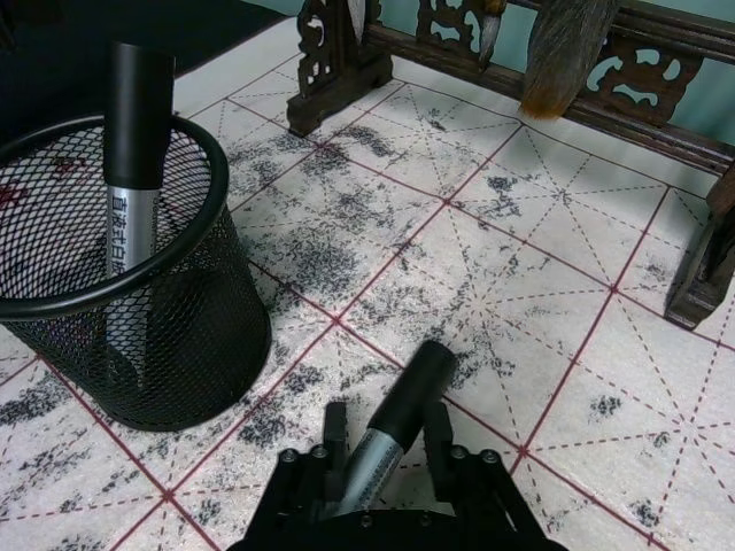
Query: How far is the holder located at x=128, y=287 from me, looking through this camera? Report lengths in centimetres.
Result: 11.9
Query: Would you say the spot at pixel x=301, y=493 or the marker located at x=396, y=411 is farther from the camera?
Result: marker located at x=396, y=411
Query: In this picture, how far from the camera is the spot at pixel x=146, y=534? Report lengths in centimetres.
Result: 16.6
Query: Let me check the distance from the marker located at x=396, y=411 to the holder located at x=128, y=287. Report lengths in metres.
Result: 0.103
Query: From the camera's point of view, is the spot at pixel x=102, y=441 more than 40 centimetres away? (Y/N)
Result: N
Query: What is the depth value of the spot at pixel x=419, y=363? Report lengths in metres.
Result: 0.187
